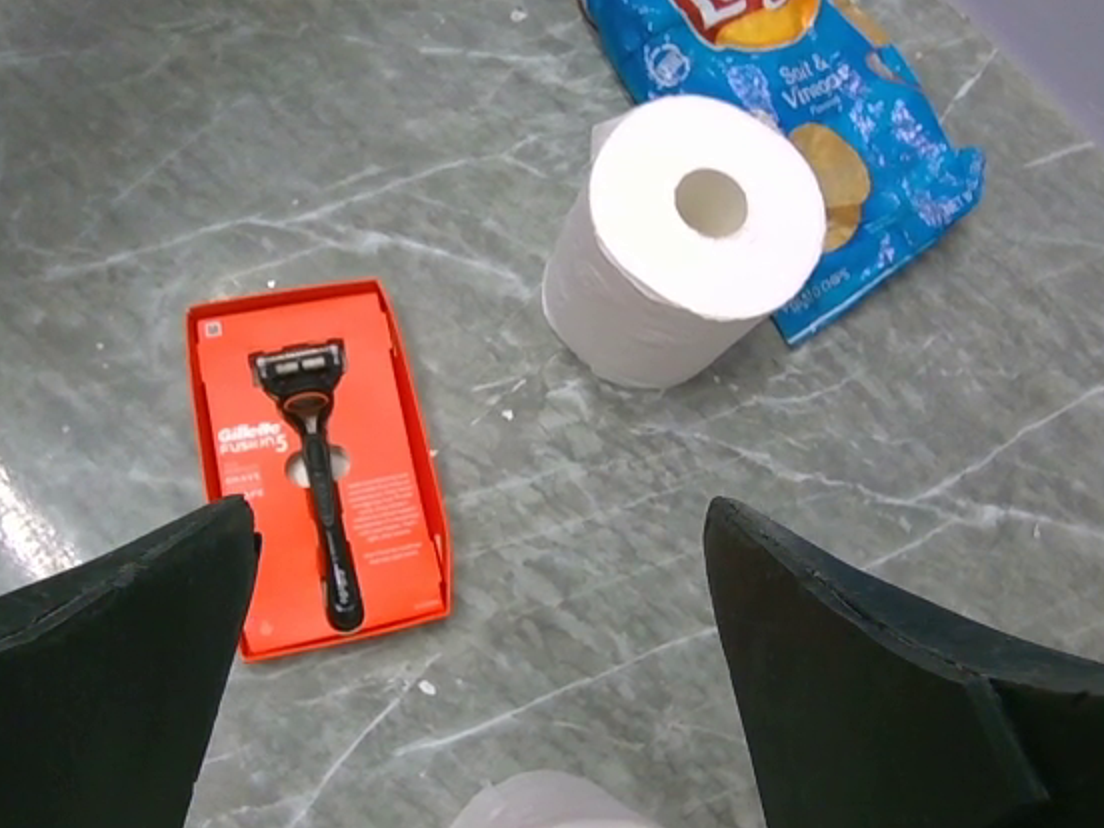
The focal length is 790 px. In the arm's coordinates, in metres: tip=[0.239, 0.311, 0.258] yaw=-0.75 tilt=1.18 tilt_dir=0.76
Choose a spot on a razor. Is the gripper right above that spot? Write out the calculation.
Razor: pixel (301, 375)
Spot straight below the gripper: (426, 602)
Gap right in the image ~ -0.065 m
Gap up in the image ~ 0.108 m
Image right, in the arm's axes = (cos(yaw), sin(yaw)) = (cos(-0.75), sin(-0.75)) = (0.732, -0.682)
Image up, in the arm's axes = (-sin(yaw), cos(yaw)) = (0.682, 0.732)
Move = gap right * image right + gap up * image up = -0.065 * (0.732, -0.682) + 0.108 * (0.682, 0.732) = (0.026, 0.123) m
Target = tip + move = (0.239, 0.311) + (0.026, 0.123) = (0.265, 0.434) m
Distance to move = sqrt(0.026**2 + 0.123**2) = 0.126 m
Lined up (within 0.02 m)? 0.126 >= 0.02, so no
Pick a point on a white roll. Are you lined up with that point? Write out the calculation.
White roll: pixel (697, 223)
Spot straight below the gripper: (426, 602)
Gap right in the image ~ 0.119 m
Gap up in the image ~ 0.171 m
Image right, in the arm's axes = (cos(yaw), sin(yaw)) = (cos(-0.75), sin(-0.75)) = (0.732, -0.682)
Image up, in the arm's axes = (-sin(yaw), cos(yaw)) = (0.682, 0.732)
Move = gap right * image right + gap up * image up = 0.119 * (0.732, -0.682) + 0.171 * (0.682, 0.732) = (0.204, 0.044) m
Target = tip + move = (0.239, 0.311) + (0.204, 0.044) = (0.443, 0.355) m
Distance to move = sqrt(0.204**2 + 0.044**2) = 0.209 m
Lined up (within 0.02 m)? 0.209 >= 0.02, so no
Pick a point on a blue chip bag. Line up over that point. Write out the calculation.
Blue chip bag: pixel (745, 25)
Spot straight below the gripper: (426, 602)
Gap right in the image ~ 0.174 m
Gap up in the image ~ 0.332 m
Image right, in the arm's axes = (cos(yaw), sin(yaw)) = (cos(-0.75), sin(-0.75)) = (0.732, -0.682)
Image up, in the arm's axes = (-sin(yaw), cos(yaw)) = (0.682, 0.732)
Move = gap right * image right + gap up * image up = 0.174 * (0.732, -0.682) + 0.332 * (0.682, 0.732) = (0.354, 0.124) m
Target = tip + move = (0.239, 0.311) + (0.354, 0.124) = (0.593, 0.435) m
Distance to move = sqrt(0.354**2 + 0.124**2) = 0.375 m
Lined up already (within 0.02 m)? 0.375 >= 0.02, so no
